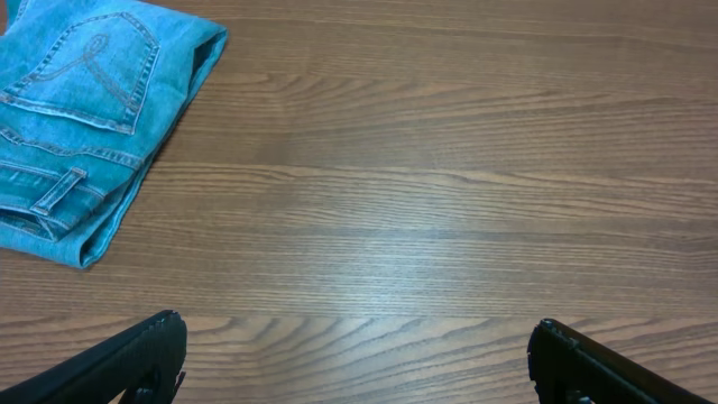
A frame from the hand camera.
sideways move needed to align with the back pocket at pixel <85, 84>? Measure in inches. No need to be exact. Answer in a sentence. I need to move sideways to line up with the back pocket at pixel <85, 84>, and the move is 11 in to the left.
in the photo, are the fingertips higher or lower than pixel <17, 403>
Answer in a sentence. In the photo, the fingertips appear higher than pixel <17, 403>.
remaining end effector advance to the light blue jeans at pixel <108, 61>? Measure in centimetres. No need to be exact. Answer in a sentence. The forward offset of the light blue jeans at pixel <108, 61> from the gripper's fingertips along the gripper's pointing direction is 33 cm.
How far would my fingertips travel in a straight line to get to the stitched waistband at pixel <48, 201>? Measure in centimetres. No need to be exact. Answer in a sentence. The gap between the jaw tips and the stitched waistband at pixel <48, 201> is about 34 cm.
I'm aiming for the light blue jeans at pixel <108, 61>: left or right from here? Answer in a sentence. In the photo, the light blue jeans at pixel <108, 61> is found to the left of the gripper.
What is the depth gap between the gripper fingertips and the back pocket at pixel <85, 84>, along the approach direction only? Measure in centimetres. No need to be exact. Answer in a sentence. Along where the gripper points, the separation between its tips and the back pocket at pixel <85, 84> is 31 cm.
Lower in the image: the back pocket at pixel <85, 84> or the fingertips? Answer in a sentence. The fingertips are lower in the image.
